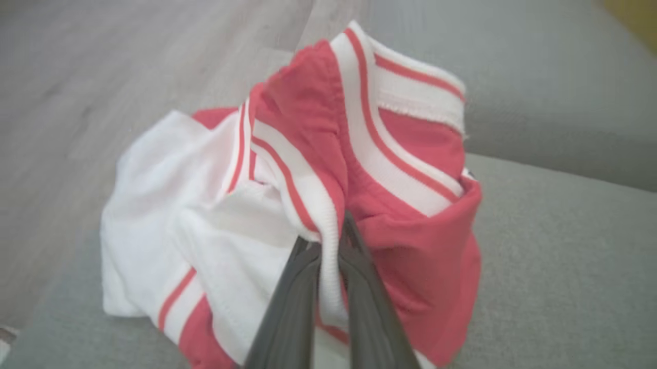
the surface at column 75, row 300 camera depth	13 centimeters
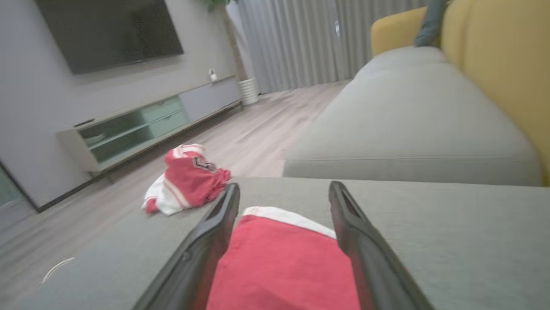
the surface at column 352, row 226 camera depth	8 centimeters
